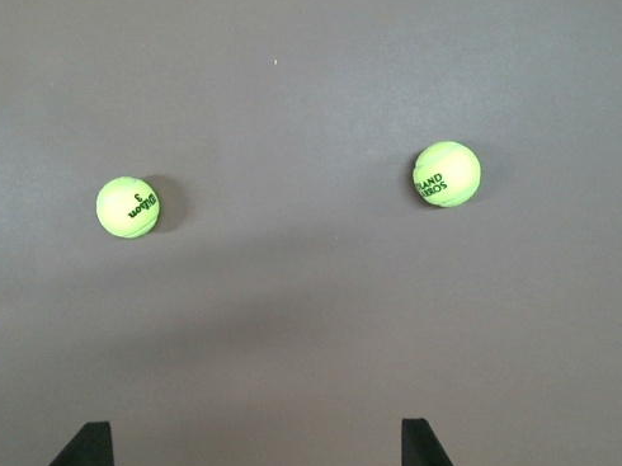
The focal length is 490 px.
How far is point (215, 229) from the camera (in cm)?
58.3
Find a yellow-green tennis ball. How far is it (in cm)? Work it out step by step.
Pixel: (446, 170)
Edge pixels: (423, 151), (470, 197)
Apparent span = sqrt((470 - 423)^2 + (197 - 151)^2) = 66 px
Real span ≈ 6.8 cm
Distance = focal length * real span / apparent span = 490 * 6.8 / 66 = 50.5 cm
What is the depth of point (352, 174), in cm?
56.0
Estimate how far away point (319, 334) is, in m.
0.592
